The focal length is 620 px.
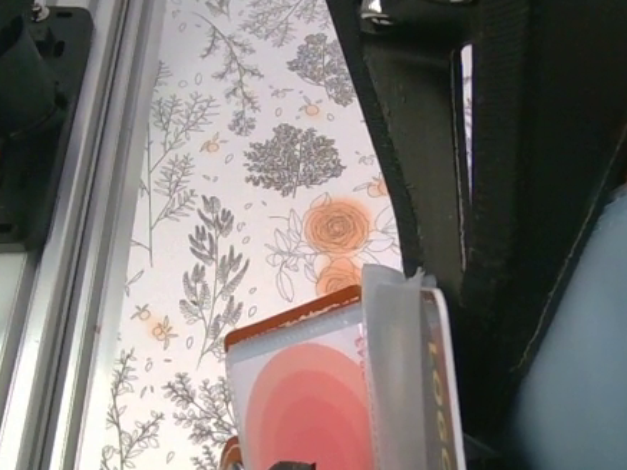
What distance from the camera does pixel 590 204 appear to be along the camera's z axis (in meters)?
0.067

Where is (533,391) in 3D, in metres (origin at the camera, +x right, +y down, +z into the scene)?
(0.030, 0.022, 0.081)

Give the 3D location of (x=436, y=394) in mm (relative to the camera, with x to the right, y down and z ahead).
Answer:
(17, 22, 83)

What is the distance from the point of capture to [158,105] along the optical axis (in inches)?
17.09

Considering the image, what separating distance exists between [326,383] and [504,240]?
2.40 inches

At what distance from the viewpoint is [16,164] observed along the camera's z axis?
38.5 cm

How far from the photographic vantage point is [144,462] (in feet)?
0.992

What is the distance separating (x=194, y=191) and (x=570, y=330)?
1.109ft

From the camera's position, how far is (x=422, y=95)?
0.332ft

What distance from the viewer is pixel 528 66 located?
2.38 inches

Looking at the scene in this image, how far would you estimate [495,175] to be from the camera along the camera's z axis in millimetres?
70

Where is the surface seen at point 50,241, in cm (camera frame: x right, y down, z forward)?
(-14.8, 0.5, 37.1)

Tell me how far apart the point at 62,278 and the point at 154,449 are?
0.378 feet

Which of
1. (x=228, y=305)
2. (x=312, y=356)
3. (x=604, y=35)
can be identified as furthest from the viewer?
(x=228, y=305)

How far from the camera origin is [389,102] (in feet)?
0.327

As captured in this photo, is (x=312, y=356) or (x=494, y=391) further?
(x=312, y=356)

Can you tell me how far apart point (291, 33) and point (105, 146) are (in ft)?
0.528

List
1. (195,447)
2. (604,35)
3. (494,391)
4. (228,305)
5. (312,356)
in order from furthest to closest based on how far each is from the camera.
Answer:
(228,305)
(195,447)
(312,356)
(494,391)
(604,35)

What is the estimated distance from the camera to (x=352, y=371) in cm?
11.6

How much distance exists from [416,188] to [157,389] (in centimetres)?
25.9

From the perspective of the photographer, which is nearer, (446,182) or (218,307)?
(446,182)

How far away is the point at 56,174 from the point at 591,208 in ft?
1.227
